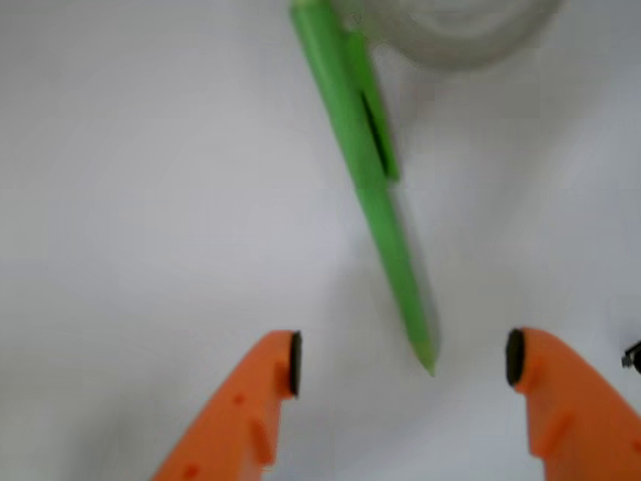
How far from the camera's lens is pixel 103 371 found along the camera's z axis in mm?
109

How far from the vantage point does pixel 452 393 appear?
0.554 ft

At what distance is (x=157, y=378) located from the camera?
0.379 feet

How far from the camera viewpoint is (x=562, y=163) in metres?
0.112

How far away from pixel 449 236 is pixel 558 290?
6.7 centimetres

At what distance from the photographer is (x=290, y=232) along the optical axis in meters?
0.100

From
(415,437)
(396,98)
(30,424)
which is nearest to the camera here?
(396,98)

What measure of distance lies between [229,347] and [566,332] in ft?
0.497

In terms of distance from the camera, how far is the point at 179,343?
0.361ft

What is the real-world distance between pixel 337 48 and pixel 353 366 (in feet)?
0.347

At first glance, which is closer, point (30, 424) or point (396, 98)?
point (396, 98)

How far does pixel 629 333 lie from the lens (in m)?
0.187

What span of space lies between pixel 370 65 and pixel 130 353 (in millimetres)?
98

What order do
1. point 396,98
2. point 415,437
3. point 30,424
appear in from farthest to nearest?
point 415,437, point 30,424, point 396,98

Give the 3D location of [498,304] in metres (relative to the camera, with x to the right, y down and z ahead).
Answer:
(0.069, 0.025, 0.142)

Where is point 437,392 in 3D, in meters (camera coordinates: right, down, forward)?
(0.053, 0.068, 0.164)

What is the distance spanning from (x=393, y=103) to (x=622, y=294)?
0.502ft

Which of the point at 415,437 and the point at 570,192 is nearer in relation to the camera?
the point at 570,192

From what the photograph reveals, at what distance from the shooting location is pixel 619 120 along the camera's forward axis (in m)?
0.109

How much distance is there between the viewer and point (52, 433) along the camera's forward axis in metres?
0.117

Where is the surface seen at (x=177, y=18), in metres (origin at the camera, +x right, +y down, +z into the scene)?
(-0.026, -0.040, 0.070)

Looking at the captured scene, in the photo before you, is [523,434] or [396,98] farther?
[523,434]

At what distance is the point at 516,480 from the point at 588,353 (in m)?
0.139
